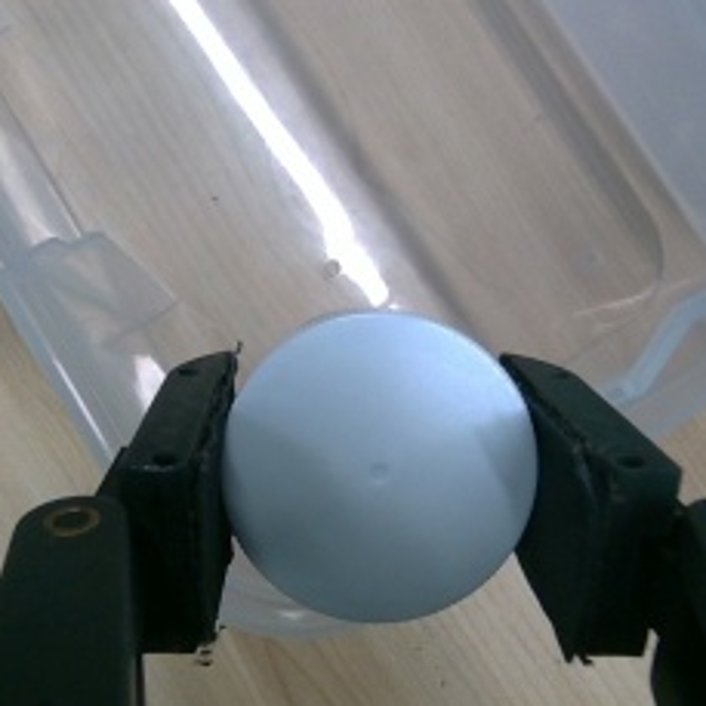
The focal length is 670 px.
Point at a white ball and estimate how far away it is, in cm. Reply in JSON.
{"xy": [377, 460], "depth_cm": 7.9}
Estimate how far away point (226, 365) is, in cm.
10.5
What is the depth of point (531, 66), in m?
0.243
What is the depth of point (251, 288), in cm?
23.8
